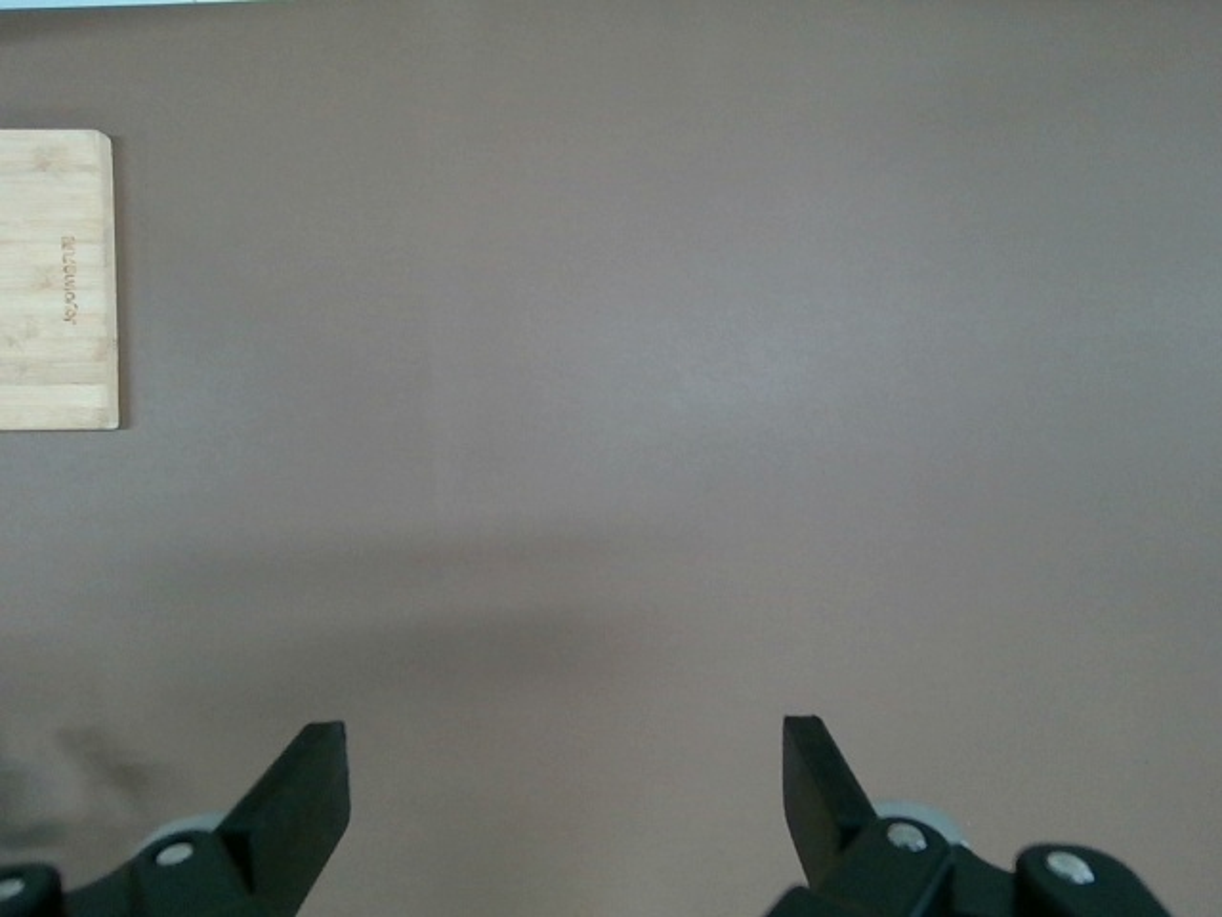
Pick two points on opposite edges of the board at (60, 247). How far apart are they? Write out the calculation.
Real size ~ 23.9 cm
Endpoints: (60, 130), (60, 428)
Apparent size = 428 - 130 = 298 px
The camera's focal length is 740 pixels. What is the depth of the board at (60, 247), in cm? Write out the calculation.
Depth = focal length * real size / apparent size = 740 * 23.9 / 298 = 59.3 cm
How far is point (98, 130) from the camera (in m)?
0.599
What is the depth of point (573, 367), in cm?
60.4
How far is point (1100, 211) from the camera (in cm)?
59.3
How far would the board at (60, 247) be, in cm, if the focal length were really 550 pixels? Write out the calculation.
Depth = focal length * real size / apparent size = 550 * 23.9 / 298 = 44.1 cm
